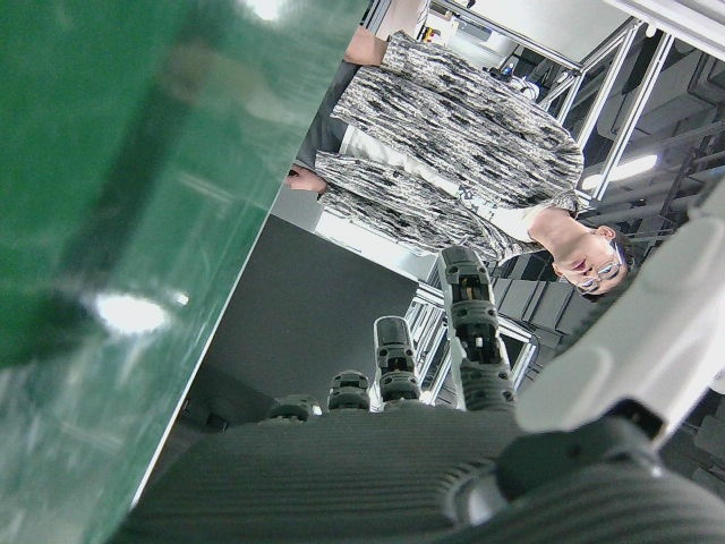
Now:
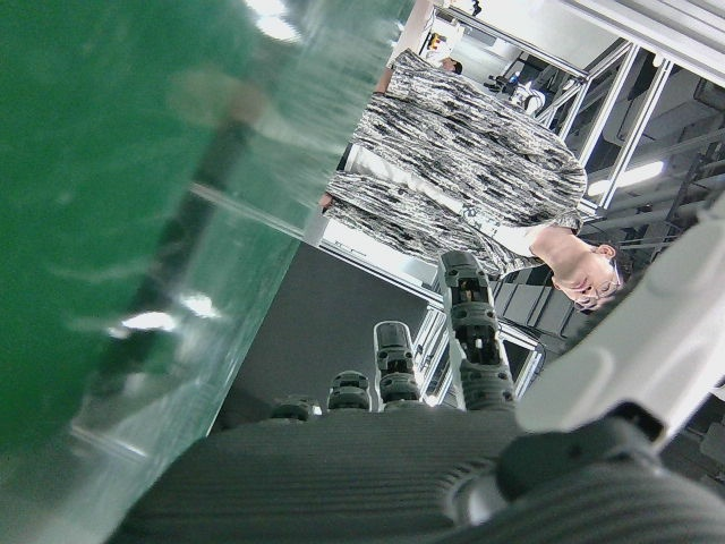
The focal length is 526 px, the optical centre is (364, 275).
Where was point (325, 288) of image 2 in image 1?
[320, 280]
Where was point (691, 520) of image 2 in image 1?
on the gripper
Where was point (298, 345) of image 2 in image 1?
[292, 339]
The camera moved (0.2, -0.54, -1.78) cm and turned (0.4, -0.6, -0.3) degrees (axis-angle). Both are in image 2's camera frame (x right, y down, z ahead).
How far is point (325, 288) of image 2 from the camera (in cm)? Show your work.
In image 1: (320, 280)
Lens distortion: small
Corrected for the turn = (320, 280) rotated by (-0.4, 0.6, 0.3) degrees = (326, 283)
Parallax in y = 283 - 288 = -5 px, too small to triangulate
Estimated depth ≈ 65.9 cm
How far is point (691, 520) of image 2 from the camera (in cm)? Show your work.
In image 1: it moves with the camera, so can't triangulate
Estimated depth ≈ 6.2 cm
